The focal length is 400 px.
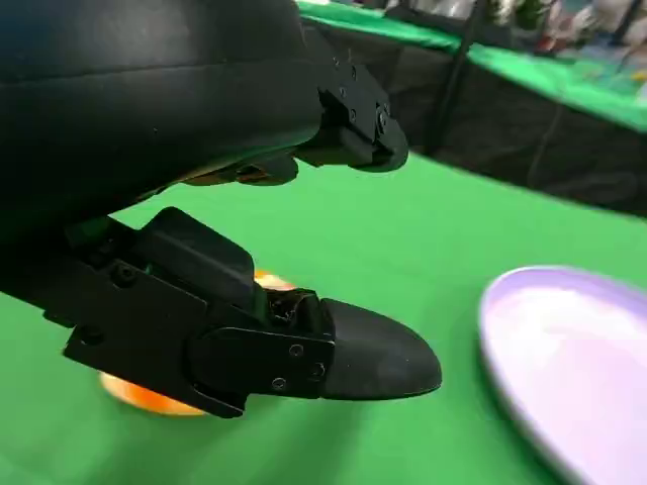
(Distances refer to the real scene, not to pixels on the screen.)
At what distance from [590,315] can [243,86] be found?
0.323 m

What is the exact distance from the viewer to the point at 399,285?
0.967 feet

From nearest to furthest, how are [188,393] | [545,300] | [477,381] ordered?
[188,393] < [477,381] < [545,300]

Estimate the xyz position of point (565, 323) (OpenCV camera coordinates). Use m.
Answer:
(0.171, 0.058, 0.286)

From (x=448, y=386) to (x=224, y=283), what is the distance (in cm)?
17.9

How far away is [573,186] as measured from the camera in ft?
2.958

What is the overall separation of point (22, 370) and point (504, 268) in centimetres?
33.6

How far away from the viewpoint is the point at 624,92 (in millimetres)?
851

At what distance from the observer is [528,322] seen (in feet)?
0.916

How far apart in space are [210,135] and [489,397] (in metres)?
0.219

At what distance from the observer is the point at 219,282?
3.48 inches

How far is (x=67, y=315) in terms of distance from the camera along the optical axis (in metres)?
0.075

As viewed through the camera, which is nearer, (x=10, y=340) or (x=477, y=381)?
(x=10, y=340)

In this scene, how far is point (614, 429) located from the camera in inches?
8.54

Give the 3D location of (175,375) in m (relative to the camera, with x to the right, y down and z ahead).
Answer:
(-0.032, 0.028, 0.084)

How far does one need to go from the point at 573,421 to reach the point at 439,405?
76 mm

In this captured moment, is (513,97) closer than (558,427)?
No

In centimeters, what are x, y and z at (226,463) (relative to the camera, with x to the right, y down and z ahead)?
(-4.3, 9.4, 16.8)

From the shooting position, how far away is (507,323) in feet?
0.890

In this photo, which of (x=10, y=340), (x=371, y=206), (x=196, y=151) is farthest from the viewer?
(x=371, y=206)

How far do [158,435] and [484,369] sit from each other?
0.597ft

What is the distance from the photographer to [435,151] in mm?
919

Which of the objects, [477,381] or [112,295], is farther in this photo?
[477,381]
